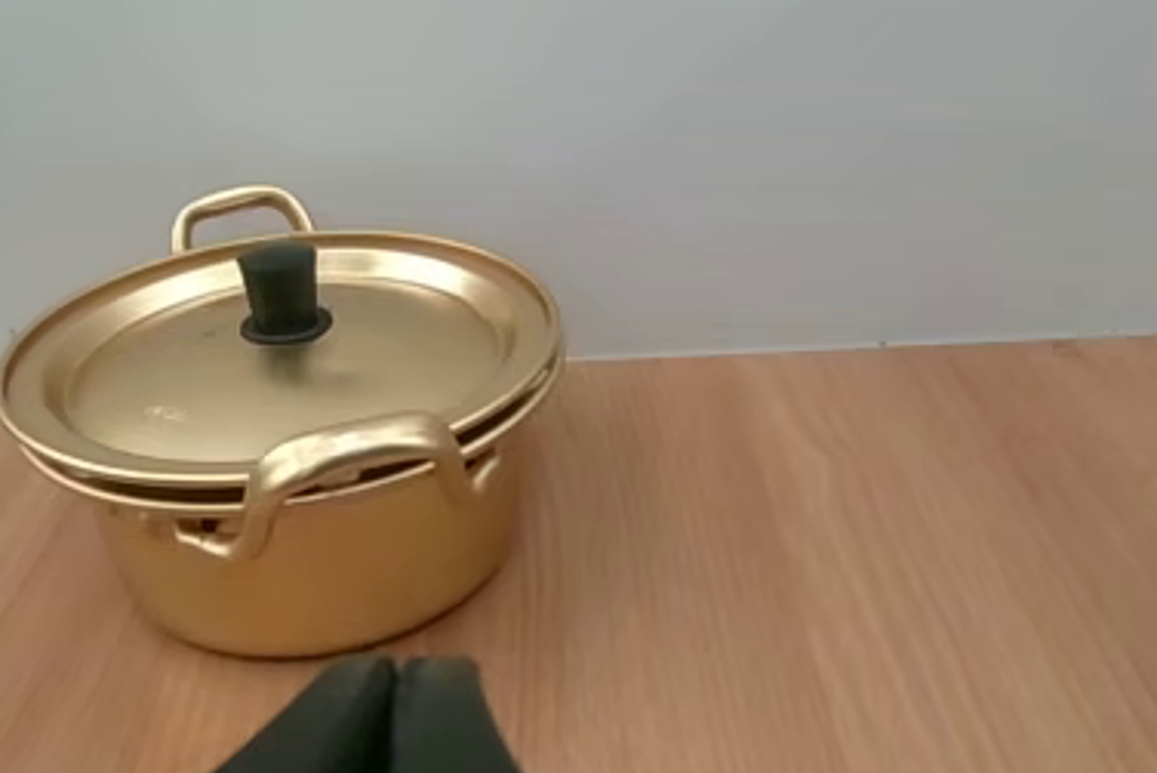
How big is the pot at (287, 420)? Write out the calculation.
Actual size ≈ 15.8 cm
Edge pixels: (119, 559), (508, 263)
Size in the image = sqrt((508 - 119)^2 + (559 - 263)^2) = 489 px
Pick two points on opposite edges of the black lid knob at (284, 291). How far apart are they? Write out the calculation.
Actual size ≈ 3.0 cm
Edge pixels: (282, 241), (287, 342)
Size in the image = sqrt((287 - 282)^2 + (342 - 241)^2) = 101 px
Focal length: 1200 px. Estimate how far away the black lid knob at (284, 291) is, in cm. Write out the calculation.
Depth = focal length * actual size / size in the image = 1200 * 3.0 / 101 = 35.6 cm
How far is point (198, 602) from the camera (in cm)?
33.6
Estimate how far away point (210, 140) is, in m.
0.463
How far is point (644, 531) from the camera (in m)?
0.396
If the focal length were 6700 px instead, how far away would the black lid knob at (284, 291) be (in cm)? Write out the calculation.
Depth = focal length * actual size / size in the image = 6700 * 3.0 / 101 = 199.0 cm
